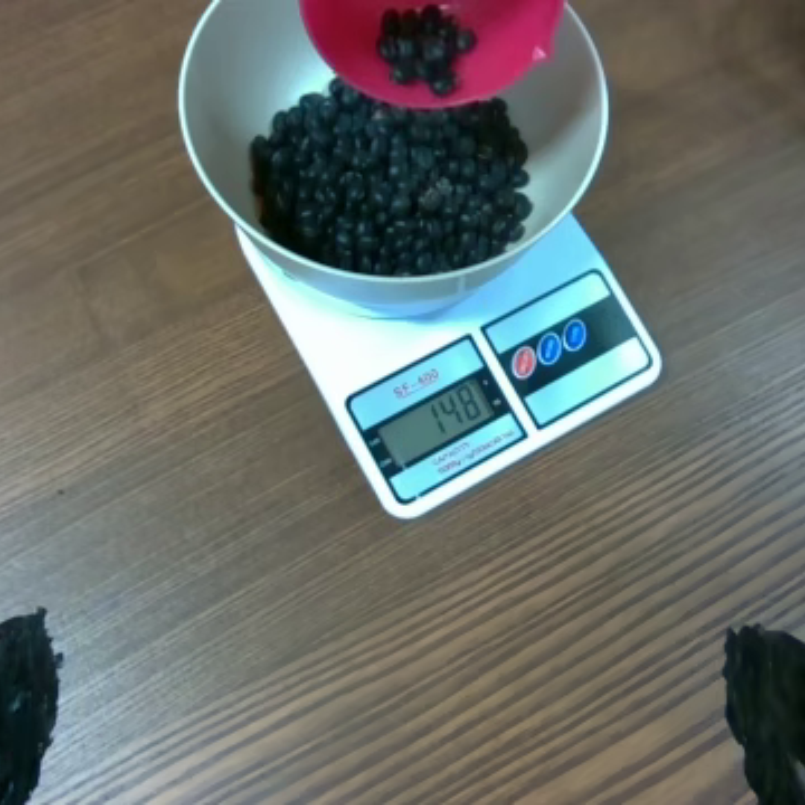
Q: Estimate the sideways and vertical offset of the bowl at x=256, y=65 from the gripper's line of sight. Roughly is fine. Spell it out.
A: Left: sixty-eight millimetres / up: sixty-six millimetres
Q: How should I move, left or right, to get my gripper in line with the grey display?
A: Right
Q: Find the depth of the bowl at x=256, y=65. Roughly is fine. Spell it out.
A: Three hundred seventeen millimetres
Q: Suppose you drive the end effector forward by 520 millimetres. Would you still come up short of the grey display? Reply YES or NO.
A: NO
